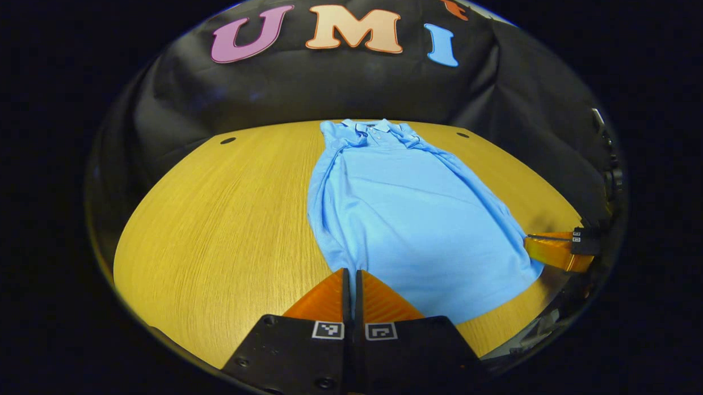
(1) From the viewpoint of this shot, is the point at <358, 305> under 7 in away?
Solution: yes
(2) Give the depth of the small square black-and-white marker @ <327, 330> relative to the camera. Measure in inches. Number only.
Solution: 2.4
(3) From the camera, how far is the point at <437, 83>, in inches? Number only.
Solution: 20.7
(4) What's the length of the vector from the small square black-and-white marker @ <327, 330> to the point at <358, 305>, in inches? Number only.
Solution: 1.2
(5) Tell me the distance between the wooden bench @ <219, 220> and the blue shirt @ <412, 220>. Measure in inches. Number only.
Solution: 9.6
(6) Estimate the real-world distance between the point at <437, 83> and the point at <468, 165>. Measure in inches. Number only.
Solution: 19.0
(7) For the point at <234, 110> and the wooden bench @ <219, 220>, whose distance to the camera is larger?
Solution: point at <234, 110>
